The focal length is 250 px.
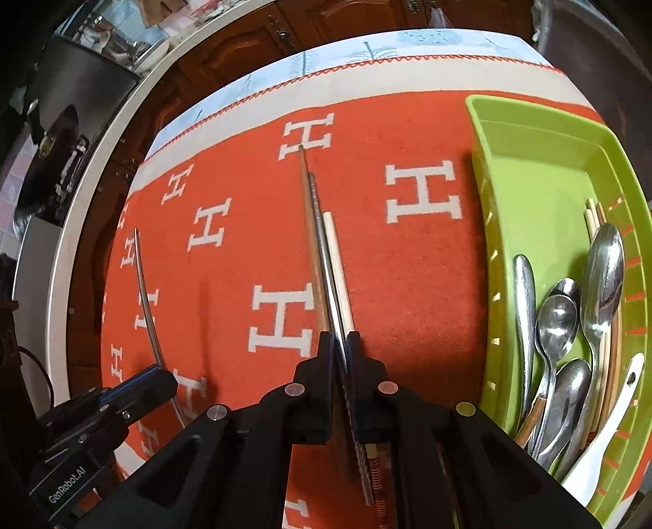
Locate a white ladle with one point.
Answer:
(603, 444)

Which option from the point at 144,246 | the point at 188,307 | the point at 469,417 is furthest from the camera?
the point at 144,246

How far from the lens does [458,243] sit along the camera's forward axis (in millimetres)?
120

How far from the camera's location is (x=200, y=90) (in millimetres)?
523

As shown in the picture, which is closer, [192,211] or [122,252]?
[192,211]

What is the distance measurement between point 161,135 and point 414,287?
19.05 inches

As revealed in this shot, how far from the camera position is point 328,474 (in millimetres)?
112

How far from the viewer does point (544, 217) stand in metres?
0.103

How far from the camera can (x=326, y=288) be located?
0.130m

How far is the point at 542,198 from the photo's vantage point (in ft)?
0.345

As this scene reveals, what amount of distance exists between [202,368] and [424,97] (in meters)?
0.266

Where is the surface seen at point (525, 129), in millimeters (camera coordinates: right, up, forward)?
(103, 82, 88)

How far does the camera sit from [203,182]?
0.665 feet

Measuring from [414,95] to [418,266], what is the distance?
0.143m

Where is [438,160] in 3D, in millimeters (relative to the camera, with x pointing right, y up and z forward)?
(63, 74, 134)

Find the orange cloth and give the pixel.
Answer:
(407, 285)

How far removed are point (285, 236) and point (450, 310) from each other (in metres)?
0.106

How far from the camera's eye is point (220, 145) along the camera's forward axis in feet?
0.691

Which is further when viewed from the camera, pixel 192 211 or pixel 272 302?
pixel 192 211
